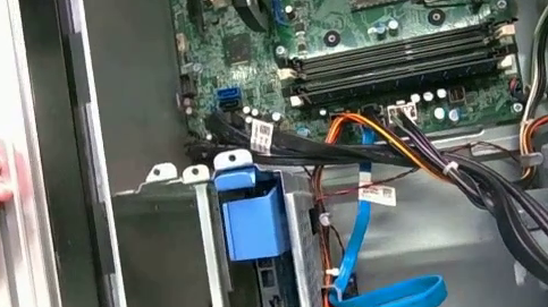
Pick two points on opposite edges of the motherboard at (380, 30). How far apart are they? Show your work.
Actual size ≈ 24.4 cm
Opposite edges: (176, 32), (513, 29)
Size in the image = √((513 - 176)² + (32 - 29)²) = 337 px
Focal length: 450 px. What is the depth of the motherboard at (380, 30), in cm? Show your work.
Depth = focal length × actual size / size in the image = 450 × 24.4 / 337 = 32.6 cm
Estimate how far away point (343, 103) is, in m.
0.33
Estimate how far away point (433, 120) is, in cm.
31.9
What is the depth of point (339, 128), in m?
0.30
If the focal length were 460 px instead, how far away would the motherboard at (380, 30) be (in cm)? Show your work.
Depth = focal length × actual size / size in the image = 460 × 24.4 / 337 = 33.3 cm
